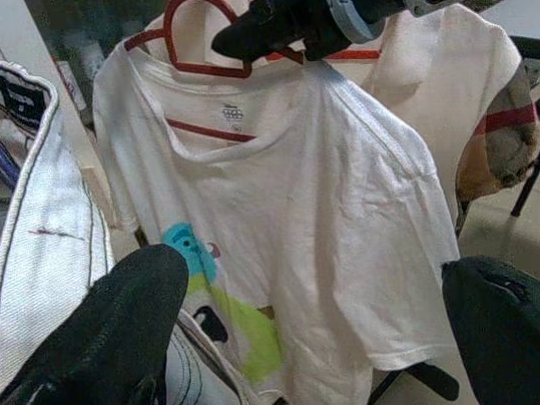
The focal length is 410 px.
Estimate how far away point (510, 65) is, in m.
0.339
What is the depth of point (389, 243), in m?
0.345
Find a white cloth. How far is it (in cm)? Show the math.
Pixel: (313, 225)
Edges: (147, 54), (425, 358)
Size in pixels = √((425 - 147)² + (358 - 54)²) = 412 px
Physical size ≈ 37.9 cm
Depth = focal length · physical size / size in pixels = 410 · 37.9 / 412 = 37.7 cm
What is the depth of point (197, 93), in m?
0.365
